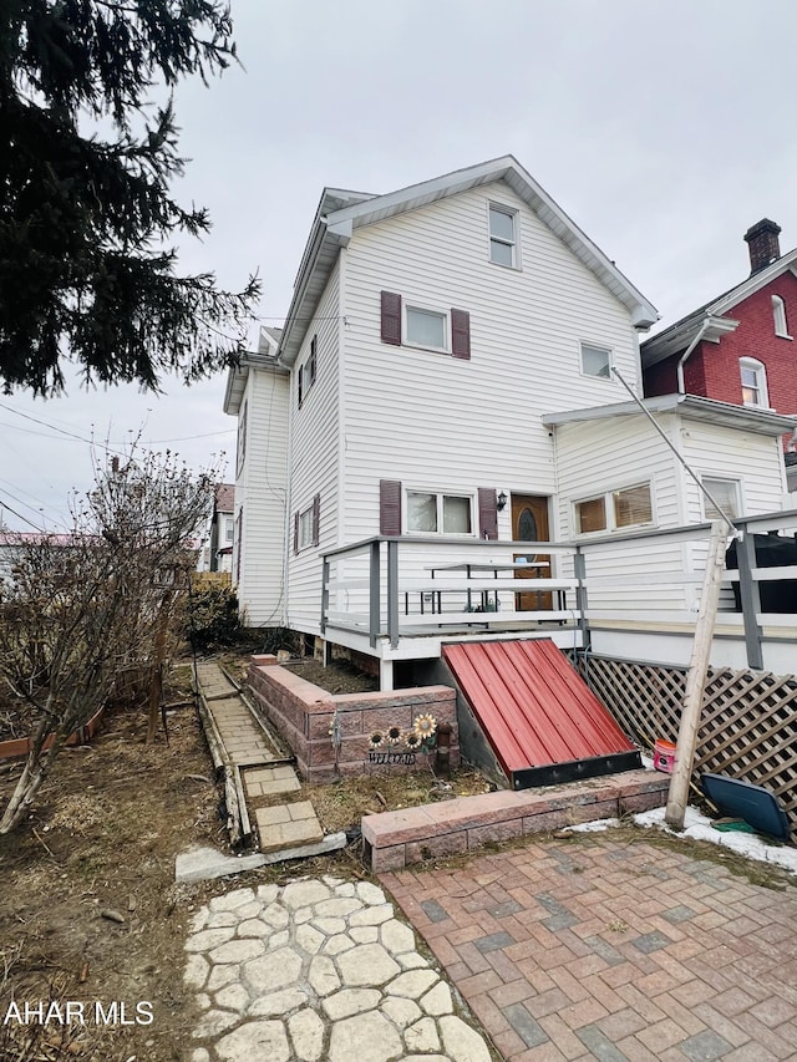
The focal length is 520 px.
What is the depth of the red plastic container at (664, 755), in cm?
443.8
